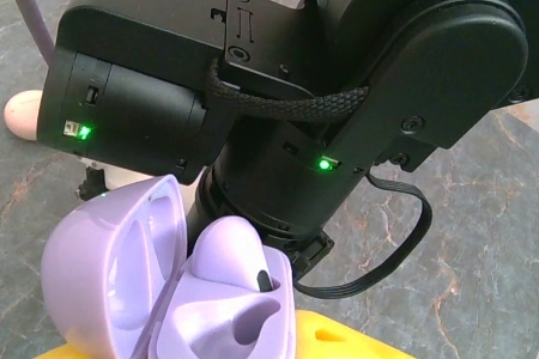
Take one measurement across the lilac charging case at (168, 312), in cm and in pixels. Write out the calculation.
Physical size ≈ 3.6 cm
Edges: (49, 312), (294, 312)
Apparent size = 294 − 49 = 245 px
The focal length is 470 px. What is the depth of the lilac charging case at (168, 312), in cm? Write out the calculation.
Depth = focal length × physical size ÷ apparent size = 470 × 3.6 ÷ 245 = 6.9 cm
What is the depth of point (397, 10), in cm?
11.9
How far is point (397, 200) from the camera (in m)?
0.451
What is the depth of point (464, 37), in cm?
11.0
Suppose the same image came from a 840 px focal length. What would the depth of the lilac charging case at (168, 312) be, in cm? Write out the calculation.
Depth = focal length × physical size ÷ apparent size = 840 × 3.6 ÷ 245 = 12.3 cm
